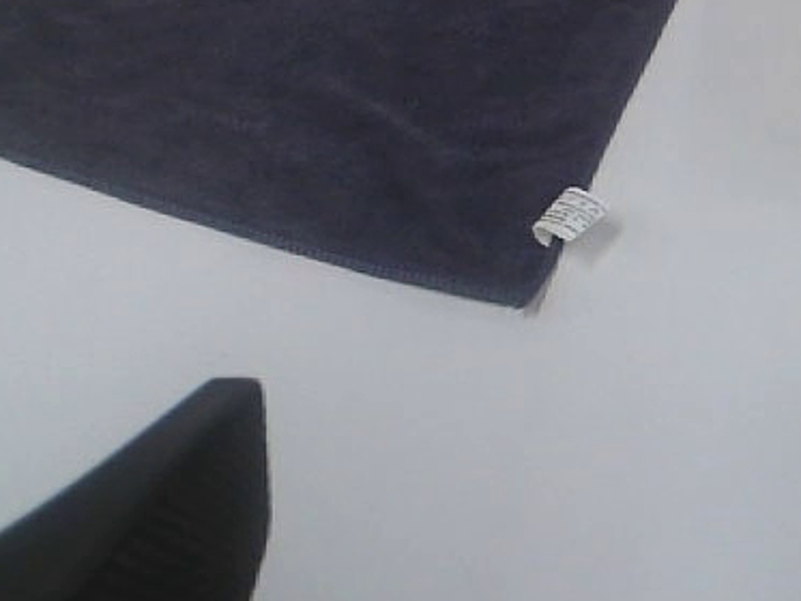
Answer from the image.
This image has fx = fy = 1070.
The distance from the fingertips to the towel located at column 346, row 20 is 43 cm.
